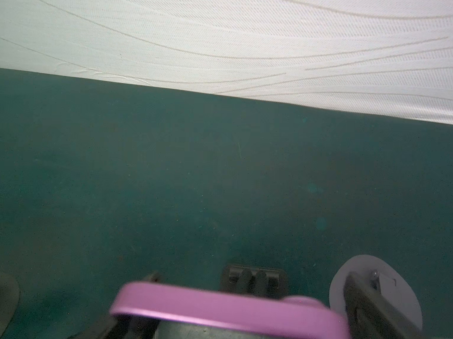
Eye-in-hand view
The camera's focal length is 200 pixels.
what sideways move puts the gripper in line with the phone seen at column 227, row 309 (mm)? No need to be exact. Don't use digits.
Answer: Left: six millimetres
